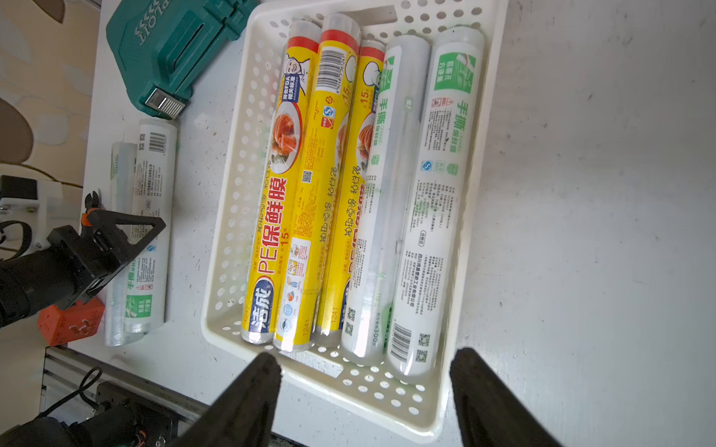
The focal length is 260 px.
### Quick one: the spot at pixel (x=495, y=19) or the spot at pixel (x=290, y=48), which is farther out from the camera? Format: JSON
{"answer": "spot at pixel (x=290, y=48)"}

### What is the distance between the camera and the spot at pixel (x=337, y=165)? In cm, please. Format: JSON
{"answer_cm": 26.4}

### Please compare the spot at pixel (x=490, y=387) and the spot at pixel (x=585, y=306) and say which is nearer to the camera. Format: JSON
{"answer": "spot at pixel (x=490, y=387)"}

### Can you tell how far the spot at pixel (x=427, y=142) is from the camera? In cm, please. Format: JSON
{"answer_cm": 23.9}

